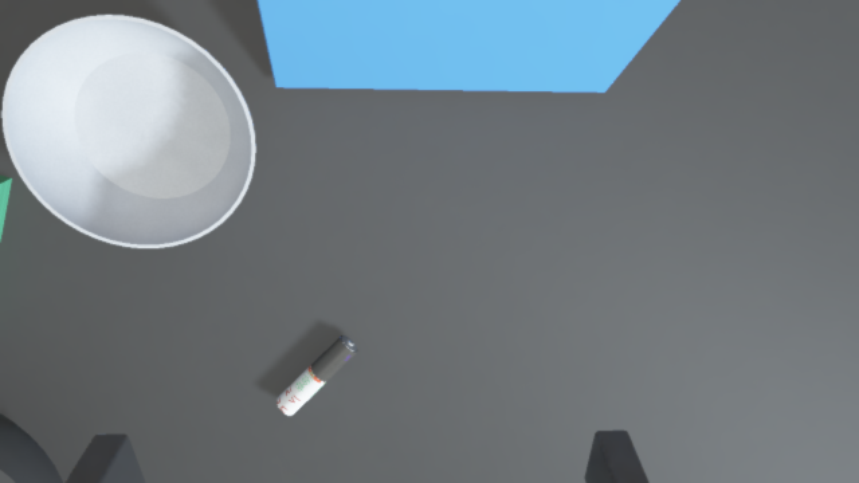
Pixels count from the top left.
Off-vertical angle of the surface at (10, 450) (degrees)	8
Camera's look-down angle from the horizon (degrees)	67
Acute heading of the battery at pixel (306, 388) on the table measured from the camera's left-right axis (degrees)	44
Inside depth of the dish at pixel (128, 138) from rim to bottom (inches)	0.9
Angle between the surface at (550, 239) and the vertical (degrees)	90
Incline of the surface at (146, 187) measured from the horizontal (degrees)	0
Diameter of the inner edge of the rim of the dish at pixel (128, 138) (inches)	3.0
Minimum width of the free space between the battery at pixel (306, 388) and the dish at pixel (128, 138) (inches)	3.0
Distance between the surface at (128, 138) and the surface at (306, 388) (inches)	5.0
